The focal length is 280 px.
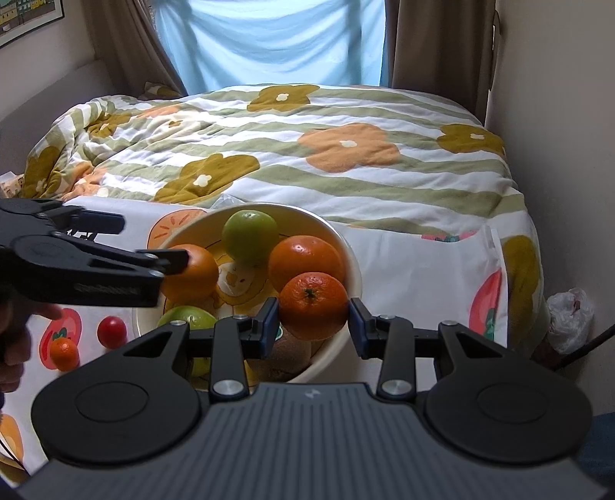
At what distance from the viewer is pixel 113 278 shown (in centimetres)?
11.8

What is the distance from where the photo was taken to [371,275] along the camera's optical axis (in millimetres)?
268

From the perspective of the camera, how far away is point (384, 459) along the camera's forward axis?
0.037 meters

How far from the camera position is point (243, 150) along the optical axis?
31.51 inches

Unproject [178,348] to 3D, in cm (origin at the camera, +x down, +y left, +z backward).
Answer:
(3.3, 3.9, -7.3)

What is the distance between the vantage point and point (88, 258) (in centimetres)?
11.5

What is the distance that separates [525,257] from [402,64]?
106.5cm

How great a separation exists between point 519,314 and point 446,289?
0.314 meters

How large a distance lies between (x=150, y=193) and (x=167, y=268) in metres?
0.683

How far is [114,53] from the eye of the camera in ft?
3.955

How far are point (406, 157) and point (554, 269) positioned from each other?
0.550m

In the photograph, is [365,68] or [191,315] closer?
[191,315]

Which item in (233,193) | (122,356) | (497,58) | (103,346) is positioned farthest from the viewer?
(497,58)

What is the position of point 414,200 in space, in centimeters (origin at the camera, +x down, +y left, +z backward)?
(-7.9, -22.8, -60.1)

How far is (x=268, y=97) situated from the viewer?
1.086 metres

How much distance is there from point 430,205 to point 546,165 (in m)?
0.498

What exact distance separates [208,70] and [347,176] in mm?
1312

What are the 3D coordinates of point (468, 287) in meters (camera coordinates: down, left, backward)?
(0.047, -0.147, -0.236)

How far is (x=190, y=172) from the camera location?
2.547ft

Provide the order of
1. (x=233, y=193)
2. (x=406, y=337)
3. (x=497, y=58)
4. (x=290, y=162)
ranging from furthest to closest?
(x=497, y=58), (x=290, y=162), (x=233, y=193), (x=406, y=337)

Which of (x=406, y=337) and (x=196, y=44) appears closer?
(x=406, y=337)

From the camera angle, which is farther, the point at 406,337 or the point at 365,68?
the point at 365,68

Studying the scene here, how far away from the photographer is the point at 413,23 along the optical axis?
929 mm
